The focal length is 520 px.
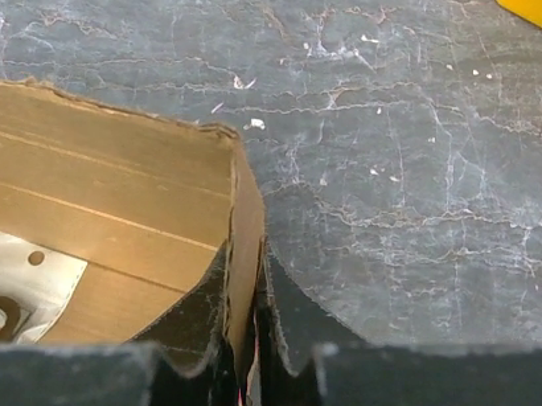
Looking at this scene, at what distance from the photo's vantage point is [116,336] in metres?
0.24

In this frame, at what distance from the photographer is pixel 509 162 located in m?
0.26

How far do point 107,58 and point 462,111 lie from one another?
191mm

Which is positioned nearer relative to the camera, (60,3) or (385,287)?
(385,287)

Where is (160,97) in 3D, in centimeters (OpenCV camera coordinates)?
(-5.9, -5.7, 27.4)

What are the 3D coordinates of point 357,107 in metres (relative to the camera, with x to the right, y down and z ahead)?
(0.045, -0.050, 0.269)

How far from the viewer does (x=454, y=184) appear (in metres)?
0.26

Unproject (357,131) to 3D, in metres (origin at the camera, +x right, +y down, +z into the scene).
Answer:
(0.044, -0.037, 0.266)

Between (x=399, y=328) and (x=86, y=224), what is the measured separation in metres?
0.15

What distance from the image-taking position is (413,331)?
0.800 feet

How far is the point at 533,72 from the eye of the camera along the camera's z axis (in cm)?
27.1

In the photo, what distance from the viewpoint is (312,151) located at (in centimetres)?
26.5

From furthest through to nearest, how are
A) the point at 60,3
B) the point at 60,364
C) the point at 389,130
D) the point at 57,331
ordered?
the point at 60,3, the point at 389,130, the point at 57,331, the point at 60,364

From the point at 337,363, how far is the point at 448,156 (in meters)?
0.24

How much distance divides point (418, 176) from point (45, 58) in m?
0.21

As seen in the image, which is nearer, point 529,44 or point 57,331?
point 57,331

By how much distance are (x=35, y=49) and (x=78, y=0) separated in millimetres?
38

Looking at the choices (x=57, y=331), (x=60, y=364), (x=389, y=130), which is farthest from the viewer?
(x=389, y=130)

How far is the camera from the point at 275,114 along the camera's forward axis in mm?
270

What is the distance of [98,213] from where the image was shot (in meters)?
0.20

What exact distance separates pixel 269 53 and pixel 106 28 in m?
0.09

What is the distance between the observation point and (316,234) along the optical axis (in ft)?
0.84

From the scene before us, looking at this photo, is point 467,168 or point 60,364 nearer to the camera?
point 60,364
